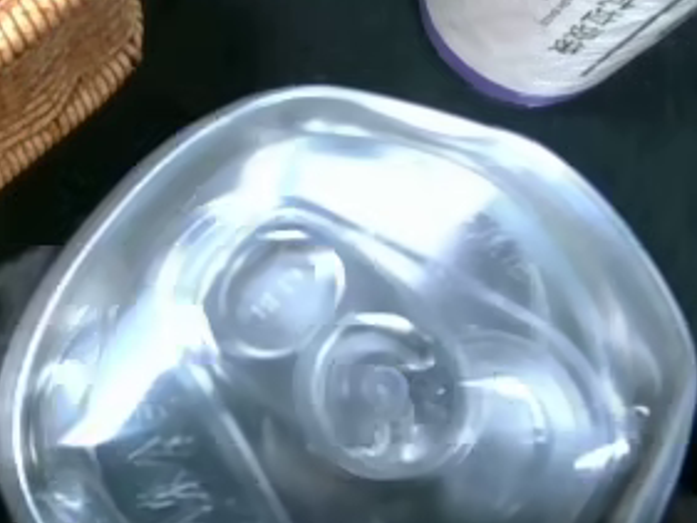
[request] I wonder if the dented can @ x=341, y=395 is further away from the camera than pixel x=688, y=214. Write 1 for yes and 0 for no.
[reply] 0
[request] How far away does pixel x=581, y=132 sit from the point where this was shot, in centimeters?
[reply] approximately 23.9 cm
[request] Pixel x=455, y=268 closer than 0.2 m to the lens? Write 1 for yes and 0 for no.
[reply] 1
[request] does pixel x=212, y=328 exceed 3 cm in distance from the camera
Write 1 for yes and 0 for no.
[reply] 1
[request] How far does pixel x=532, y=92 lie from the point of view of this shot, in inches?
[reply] approximately 9.1 in
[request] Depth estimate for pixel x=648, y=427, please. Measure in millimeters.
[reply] approximately 69 mm
